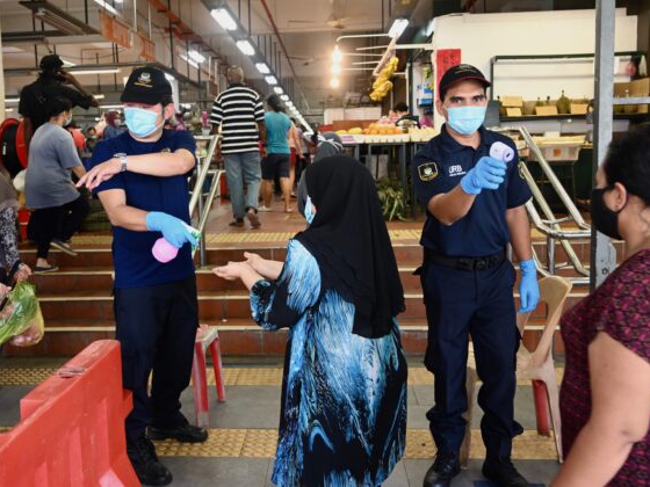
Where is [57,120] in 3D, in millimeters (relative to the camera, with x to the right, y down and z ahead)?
(-2187, -1010, 4991)

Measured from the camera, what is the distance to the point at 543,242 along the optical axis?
5.40m

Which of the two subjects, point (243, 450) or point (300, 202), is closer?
point (300, 202)

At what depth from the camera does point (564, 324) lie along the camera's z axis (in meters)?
1.47

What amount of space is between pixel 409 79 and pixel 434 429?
34.0ft

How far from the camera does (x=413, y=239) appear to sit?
573 centimetres

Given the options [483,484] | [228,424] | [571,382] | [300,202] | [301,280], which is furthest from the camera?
[228,424]

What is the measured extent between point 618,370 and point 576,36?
9294 millimetres

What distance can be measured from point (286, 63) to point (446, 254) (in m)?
20.9

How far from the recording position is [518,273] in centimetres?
496

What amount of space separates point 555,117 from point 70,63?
466 inches

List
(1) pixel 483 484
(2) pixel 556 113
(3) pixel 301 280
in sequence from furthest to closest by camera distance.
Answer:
1. (2) pixel 556 113
2. (1) pixel 483 484
3. (3) pixel 301 280

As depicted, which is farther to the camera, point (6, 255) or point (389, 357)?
point (6, 255)

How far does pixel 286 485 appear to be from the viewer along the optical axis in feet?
6.60

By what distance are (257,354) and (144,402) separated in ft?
6.10

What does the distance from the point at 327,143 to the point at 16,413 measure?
2.43 m

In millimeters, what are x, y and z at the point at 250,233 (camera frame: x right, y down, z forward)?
(-772, -102, 6336)

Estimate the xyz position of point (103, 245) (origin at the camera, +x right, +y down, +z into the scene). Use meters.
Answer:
(-2.07, 0.02, 5.72)

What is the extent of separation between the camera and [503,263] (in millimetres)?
2641

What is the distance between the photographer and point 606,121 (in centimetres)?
215

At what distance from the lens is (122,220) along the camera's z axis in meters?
2.53

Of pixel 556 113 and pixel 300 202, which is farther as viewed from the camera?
pixel 556 113

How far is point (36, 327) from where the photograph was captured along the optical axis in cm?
286
